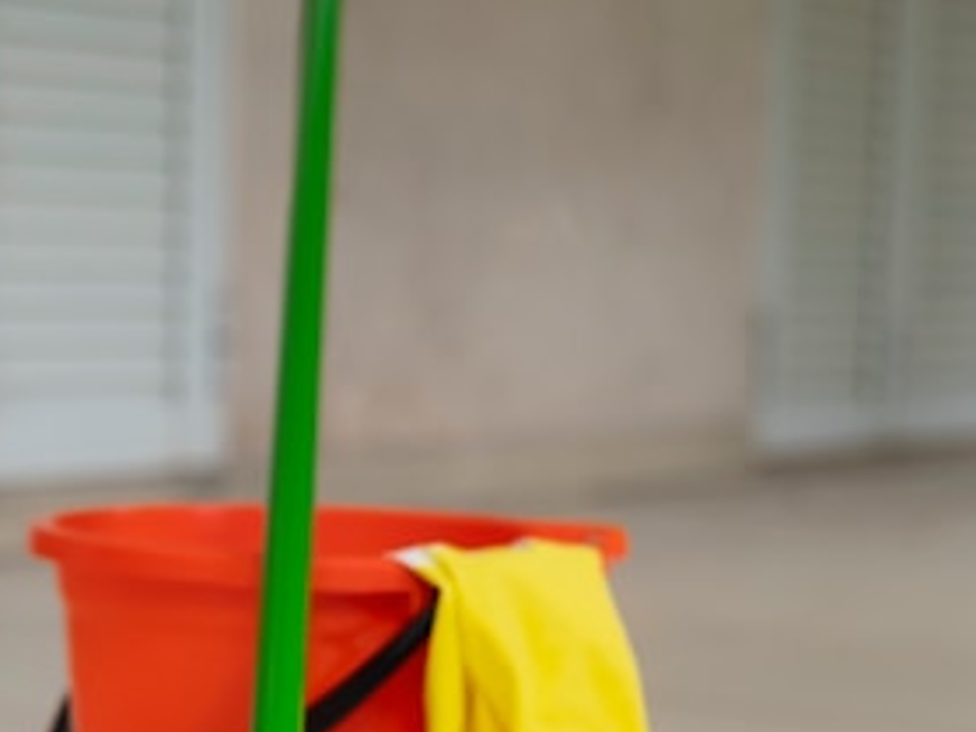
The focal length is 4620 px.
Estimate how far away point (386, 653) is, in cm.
215.8
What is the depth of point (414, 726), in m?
2.195
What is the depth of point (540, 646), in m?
2.172
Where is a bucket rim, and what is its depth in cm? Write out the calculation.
Position in the image: (239, 541)
Opposite edges: (29, 548), (624, 541)
Size in the image = sqrt((624 - 29)^2 + (548 - 541)^2) = 595 px
Physical size: about 29.3 cm
Distance = focal length * physical size / size in the image = 4620 * 29.3 / 595 = 227.5 cm
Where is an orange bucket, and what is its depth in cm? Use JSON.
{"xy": [197, 719], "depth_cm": 221.5}
